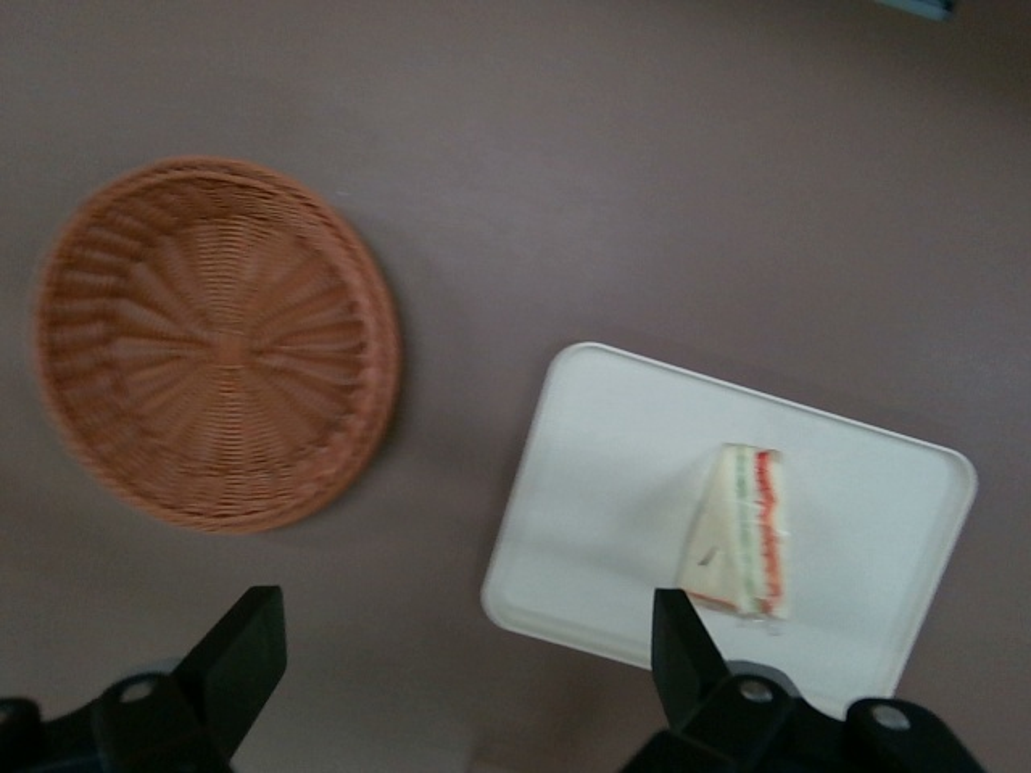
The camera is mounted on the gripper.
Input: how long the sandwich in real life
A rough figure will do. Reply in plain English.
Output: Somewhere around 15 centimetres.
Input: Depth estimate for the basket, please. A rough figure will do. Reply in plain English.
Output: The basket sits about 52 centimetres away.
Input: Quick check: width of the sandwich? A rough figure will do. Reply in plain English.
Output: About 8 centimetres across.
